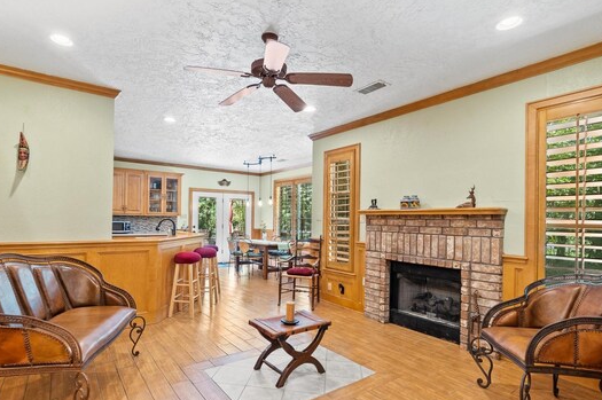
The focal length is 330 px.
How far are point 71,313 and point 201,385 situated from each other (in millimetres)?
1221

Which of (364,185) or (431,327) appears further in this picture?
(364,185)

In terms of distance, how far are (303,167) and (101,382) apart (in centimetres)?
662

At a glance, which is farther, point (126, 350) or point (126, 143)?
point (126, 143)

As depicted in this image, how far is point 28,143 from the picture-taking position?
3.18m

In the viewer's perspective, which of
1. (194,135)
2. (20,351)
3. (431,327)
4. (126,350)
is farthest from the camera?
(194,135)

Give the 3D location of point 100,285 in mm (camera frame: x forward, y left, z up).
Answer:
(2823, 1831, -785)

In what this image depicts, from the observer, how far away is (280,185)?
9132 millimetres

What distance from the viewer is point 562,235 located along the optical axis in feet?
9.98

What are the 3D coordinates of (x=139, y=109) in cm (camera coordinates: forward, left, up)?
(426, 217, 121)

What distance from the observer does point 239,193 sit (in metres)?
9.51

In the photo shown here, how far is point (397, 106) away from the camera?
435 cm

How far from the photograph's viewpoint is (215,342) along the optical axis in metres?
3.35

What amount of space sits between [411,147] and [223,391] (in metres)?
3.46

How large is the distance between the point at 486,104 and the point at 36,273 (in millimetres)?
4542

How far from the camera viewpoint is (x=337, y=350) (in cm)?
326

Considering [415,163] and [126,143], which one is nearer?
[415,163]

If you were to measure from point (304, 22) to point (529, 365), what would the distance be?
2.77m

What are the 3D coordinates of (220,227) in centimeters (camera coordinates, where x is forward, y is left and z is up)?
(916, 232, -80)

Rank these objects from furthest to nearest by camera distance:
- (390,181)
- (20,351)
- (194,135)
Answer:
1. (194,135)
2. (390,181)
3. (20,351)

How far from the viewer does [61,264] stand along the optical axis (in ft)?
9.05

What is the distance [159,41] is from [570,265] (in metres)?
3.99

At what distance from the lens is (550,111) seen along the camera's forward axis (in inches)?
124
